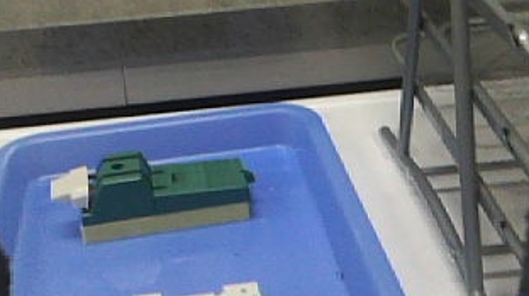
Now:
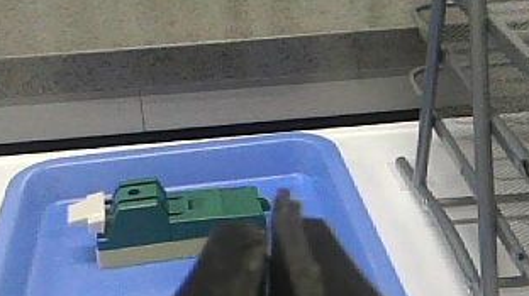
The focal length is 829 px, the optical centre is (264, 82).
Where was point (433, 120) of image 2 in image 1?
[415, 89]
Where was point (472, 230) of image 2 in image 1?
[454, 199]
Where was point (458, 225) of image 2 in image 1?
[441, 194]
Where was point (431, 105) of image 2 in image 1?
[413, 73]
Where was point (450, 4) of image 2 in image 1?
out of view
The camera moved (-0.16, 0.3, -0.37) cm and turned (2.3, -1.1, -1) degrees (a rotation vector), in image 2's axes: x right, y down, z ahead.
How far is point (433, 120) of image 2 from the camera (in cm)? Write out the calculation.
Match in image 1: (415, 89)
Lens distortion: small
Corrected for the turn = (415, 89) rotated by (-2.3, 1.1, 1) degrees = (431, 125)
Shift in y = 125 - 120 = 5 px, too small to triangulate
Estimated depth ~ 62.3 cm
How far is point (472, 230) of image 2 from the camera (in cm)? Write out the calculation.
Match in image 1: (454, 199)
Lens distortion: small
Corrected for the turn = (454, 199) rotated by (-2.3, 1.1, 1) degrees = (470, 237)
Shift in y = 237 - 230 = 7 px, too small to triangulate
Estimated depth ~ 60.0 cm
